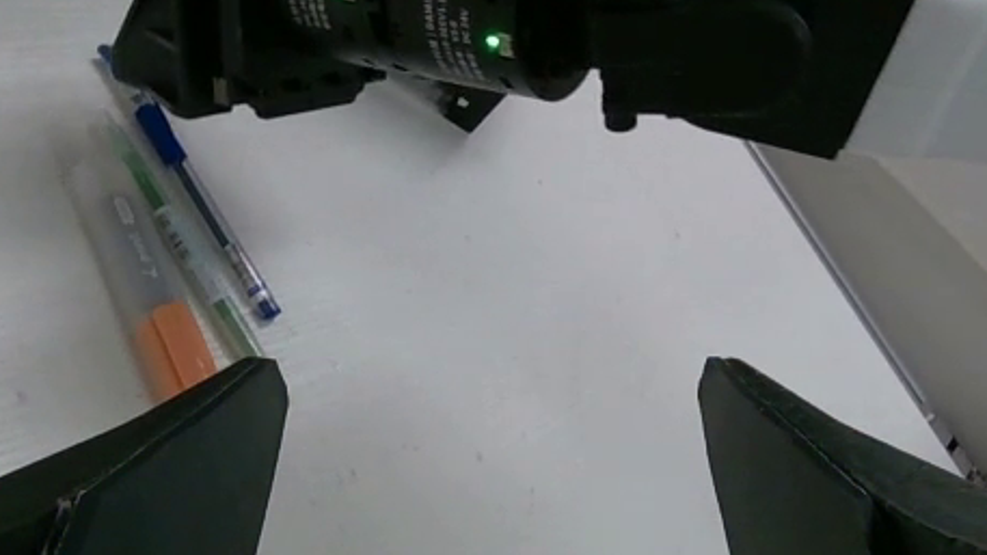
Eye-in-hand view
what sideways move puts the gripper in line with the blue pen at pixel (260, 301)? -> Left 10.8 cm
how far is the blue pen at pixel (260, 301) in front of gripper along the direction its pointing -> 14.5 cm
